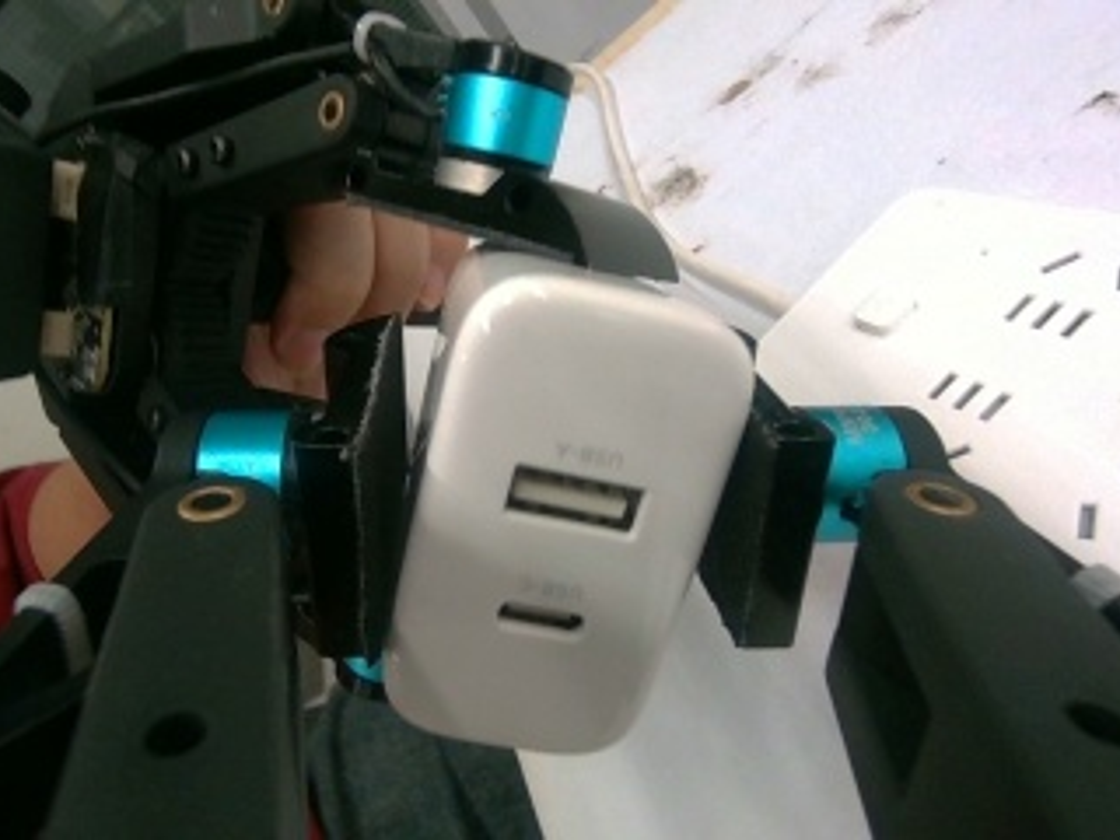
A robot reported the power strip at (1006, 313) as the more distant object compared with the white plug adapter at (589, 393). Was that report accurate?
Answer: Yes.
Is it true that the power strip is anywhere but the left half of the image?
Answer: Yes.
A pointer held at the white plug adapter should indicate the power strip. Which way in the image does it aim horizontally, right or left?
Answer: Right.
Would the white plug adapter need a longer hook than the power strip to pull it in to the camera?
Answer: No.
